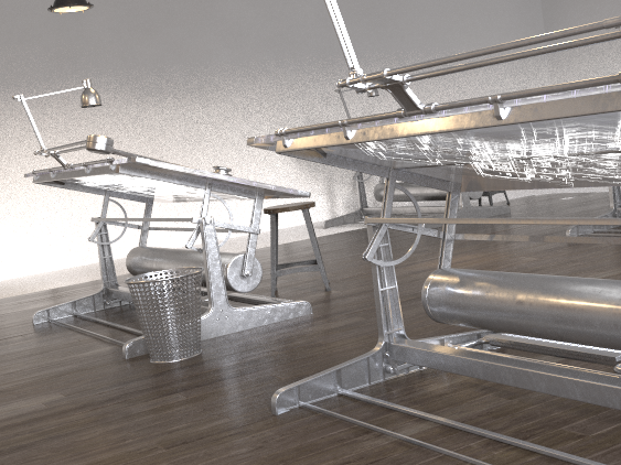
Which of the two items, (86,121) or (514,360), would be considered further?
(86,121)

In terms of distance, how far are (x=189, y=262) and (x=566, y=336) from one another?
290 centimetres

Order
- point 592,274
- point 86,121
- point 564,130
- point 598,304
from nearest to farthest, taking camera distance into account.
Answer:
point 564,130 < point 598,304 < point 592,274 < point 86,121

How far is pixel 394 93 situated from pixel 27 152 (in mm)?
7468

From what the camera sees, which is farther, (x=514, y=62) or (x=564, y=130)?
(x=514, y=62)

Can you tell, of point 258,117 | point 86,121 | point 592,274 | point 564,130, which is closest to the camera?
point 564,130

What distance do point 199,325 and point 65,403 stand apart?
29.3 inches

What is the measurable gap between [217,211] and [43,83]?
213 centimetres

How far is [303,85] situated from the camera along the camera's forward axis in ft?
35.1

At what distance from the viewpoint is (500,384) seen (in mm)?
3197

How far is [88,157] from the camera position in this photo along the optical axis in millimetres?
9608

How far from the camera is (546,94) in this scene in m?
2.02

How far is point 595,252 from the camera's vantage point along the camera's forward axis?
5677 millimetres

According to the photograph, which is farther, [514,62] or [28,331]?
[514,62]

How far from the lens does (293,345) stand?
4320 millimetres

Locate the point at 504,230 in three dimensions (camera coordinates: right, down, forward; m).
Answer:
(1.50, -0.01, 7.44)

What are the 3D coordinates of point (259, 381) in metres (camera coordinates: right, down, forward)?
(-0.19, 0.56, 3.75)

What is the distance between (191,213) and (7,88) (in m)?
2.13

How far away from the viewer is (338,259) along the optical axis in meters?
7.14

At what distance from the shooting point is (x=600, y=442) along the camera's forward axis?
8.20 feet

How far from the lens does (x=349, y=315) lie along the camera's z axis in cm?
484

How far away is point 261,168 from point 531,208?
306 cm

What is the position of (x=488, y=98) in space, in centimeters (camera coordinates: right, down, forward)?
(40, -30, 218)
